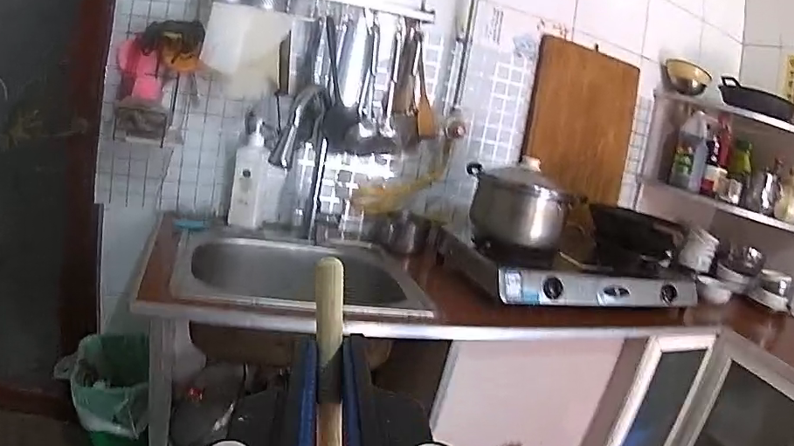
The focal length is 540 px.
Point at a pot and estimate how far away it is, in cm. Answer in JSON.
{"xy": [519, 209], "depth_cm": 117.1}
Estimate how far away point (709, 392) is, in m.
1.21
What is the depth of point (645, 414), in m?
1.24
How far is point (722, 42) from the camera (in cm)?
164.9
